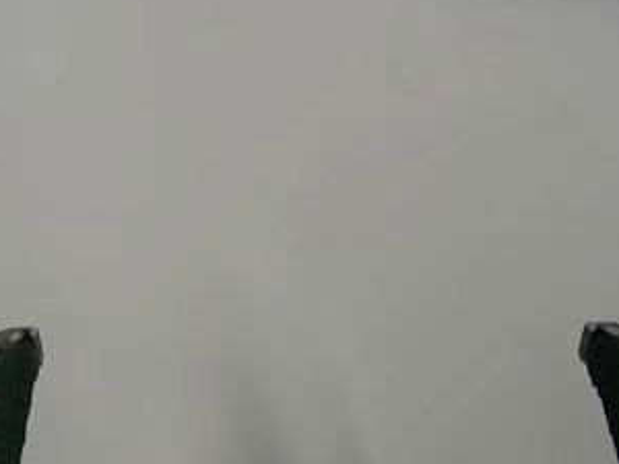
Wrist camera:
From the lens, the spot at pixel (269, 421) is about 16 centimeters away.
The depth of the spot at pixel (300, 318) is 18 centimeters.
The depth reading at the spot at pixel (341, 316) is 18 centimeters.
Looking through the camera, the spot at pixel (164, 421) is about 17 centimeters away.
